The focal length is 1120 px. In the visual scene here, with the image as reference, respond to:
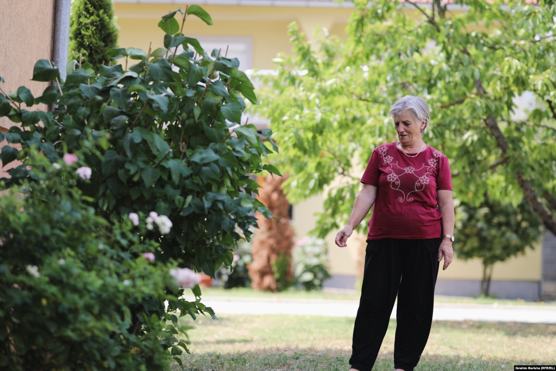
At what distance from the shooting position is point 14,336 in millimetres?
4059

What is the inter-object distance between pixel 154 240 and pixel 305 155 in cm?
733

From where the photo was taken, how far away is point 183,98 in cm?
531

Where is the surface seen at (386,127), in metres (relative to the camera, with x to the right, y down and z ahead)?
(1.10, -0.59, 11.39)

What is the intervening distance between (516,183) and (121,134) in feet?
28.7

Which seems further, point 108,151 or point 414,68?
point 414,68

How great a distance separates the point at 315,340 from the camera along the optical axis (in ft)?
36.7

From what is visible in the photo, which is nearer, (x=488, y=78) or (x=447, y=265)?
(x=447, y=265)

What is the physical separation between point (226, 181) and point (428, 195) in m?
1.68

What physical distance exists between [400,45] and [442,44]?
79 centimetres

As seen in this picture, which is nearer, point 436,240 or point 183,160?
point 183,160

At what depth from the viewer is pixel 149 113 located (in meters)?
5.14

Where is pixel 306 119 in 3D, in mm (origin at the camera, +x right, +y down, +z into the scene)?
(305, -697, 11766)

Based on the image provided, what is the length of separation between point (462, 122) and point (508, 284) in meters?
12.6

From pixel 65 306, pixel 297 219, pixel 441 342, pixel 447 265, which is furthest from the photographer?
pixel 297 219

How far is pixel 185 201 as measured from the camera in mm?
5105

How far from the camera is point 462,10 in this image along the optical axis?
76.4 ft

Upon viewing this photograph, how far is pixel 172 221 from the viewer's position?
5379mm

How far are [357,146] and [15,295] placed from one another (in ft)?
30.6

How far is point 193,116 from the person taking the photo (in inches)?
212

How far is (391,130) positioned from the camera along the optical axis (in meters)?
11.5

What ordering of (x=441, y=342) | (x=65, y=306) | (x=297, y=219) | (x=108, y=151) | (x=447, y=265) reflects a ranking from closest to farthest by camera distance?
1. (x=65, y=306)
2. (x=108, y=151)
3. (x=447, y=265)
4. (x=441, y=342)
5. (x=297, y=219)

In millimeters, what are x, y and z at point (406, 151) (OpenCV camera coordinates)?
(780, -207, 6758)
